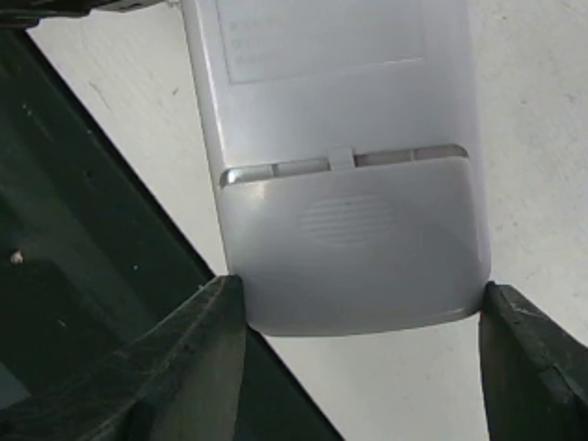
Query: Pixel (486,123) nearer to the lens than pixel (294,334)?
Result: No.
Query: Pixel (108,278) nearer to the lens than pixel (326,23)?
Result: No.
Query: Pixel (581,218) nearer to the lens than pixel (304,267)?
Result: No.
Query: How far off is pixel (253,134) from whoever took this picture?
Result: About 14.2 centimeters.
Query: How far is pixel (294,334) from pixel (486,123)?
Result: About 19.9 centimeters.
